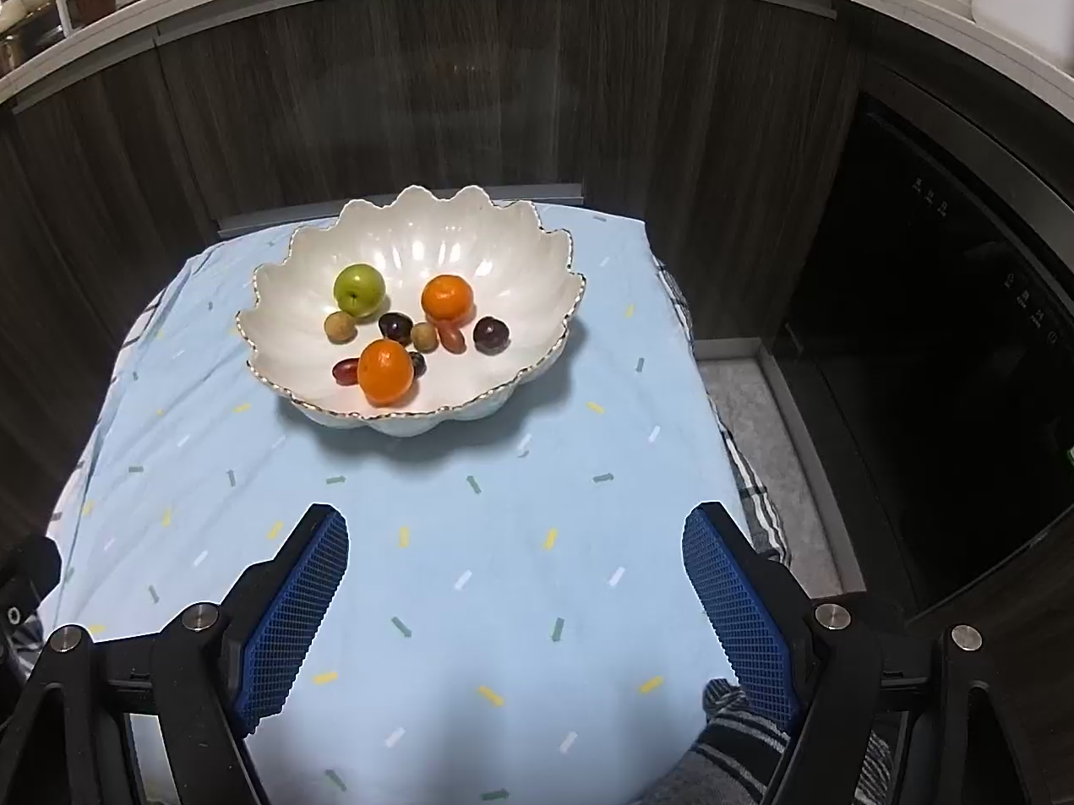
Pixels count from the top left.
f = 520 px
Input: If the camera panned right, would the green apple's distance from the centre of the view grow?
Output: Yes
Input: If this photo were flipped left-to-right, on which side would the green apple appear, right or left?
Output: Right
